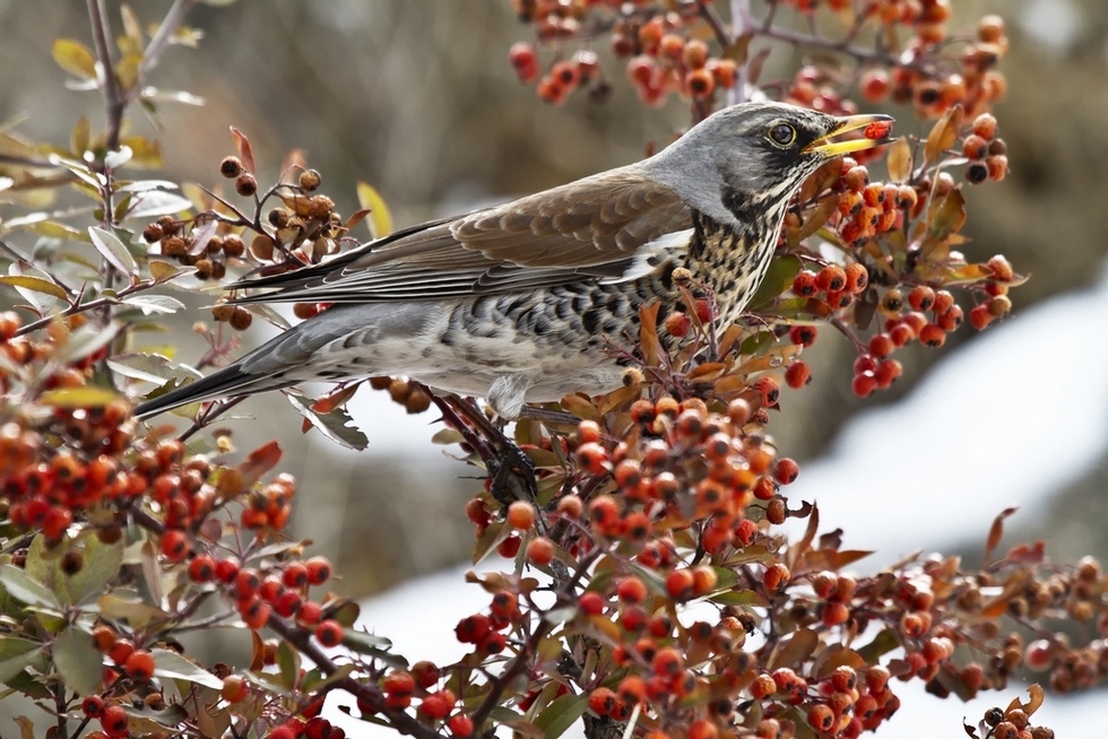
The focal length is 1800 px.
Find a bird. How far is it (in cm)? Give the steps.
Pixel: (547, 271)
Opposite edges: (135, 413), (886, 141)
Apparent span = sqrt((886 - 135)^2 + (413 - 141)^2) = 799 px
Actual span: about 24.5 cm
Depth = focal length * actual span / apparent span = 1800 * 24.5 / 799 = 55.2 cm
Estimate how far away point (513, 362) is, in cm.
54.1
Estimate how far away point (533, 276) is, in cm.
55.3
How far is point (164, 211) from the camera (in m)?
0.491
